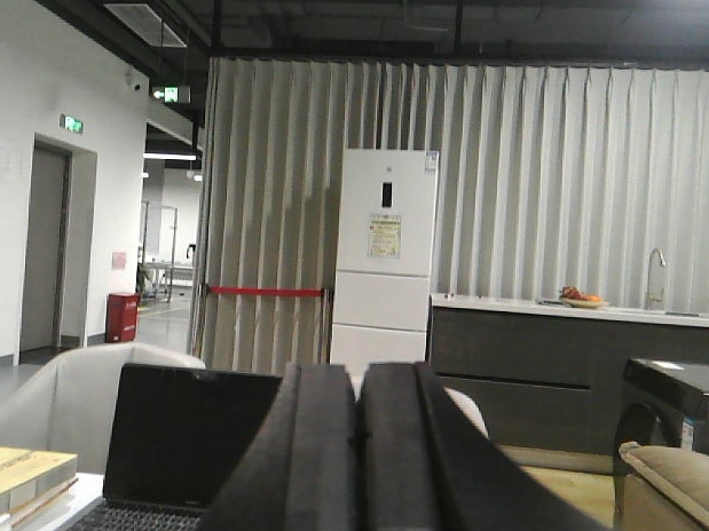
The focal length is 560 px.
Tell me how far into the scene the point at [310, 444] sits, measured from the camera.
Along the camera's viewing axis, the point at [310, 444] is 0.09 meters out.
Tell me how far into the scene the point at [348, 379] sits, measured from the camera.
Along the camera's viewing axis, the point at [348, 379] is 0.11 meters out.
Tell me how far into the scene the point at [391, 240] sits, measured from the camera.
Along the camera's viewing axis, the point at [391, 240] is 3.45 meters out.
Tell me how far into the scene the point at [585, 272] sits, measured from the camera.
Along the camera's viewing axis, the point at [585, 272] is 4.03 meters out.
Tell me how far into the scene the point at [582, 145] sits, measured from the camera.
Along the camera's viewing axis, the point at [582, 145] is 4.01 meters out.
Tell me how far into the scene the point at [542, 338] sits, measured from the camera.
Along the camera's viewing axis, the point at [542, 338] is 3.49 meters out.
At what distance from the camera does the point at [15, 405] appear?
In camera coordinates, the point at [15, 405] has a depth of 1.21 meters.
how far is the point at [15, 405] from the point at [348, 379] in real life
Measured in 3D, the distance from the point at [348, 379] to the point at [15, 405] is 1.34 meters.
